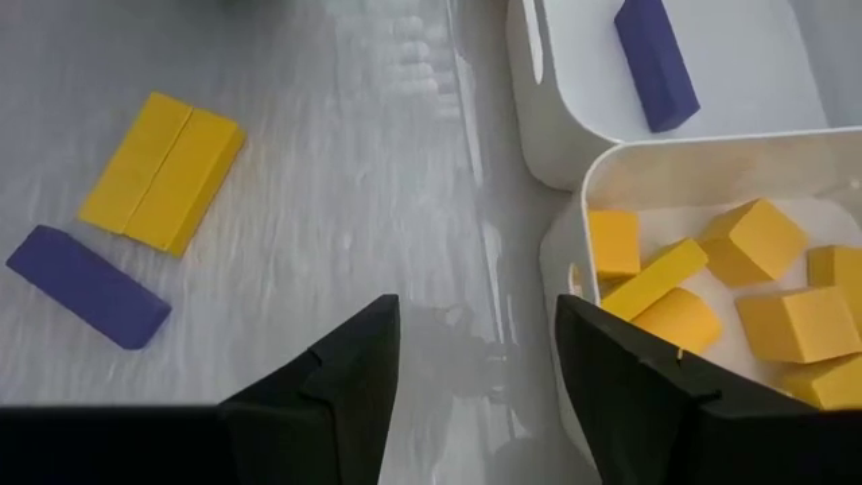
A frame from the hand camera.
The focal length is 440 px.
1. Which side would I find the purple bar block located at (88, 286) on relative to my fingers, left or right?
left
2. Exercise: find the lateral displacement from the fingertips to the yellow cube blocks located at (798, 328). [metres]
0.157 to the right
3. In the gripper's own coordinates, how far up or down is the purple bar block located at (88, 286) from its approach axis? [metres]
0.039 down
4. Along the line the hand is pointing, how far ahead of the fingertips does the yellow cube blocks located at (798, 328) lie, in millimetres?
74
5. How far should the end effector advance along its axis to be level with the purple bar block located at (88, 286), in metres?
0.096
